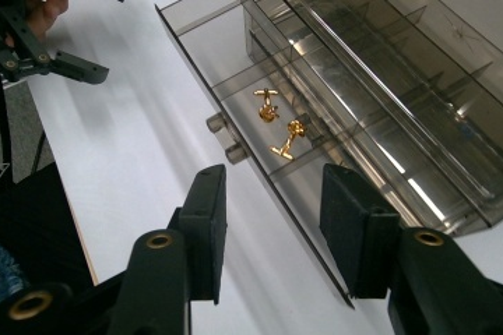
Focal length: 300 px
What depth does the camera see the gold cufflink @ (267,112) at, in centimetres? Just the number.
20.1

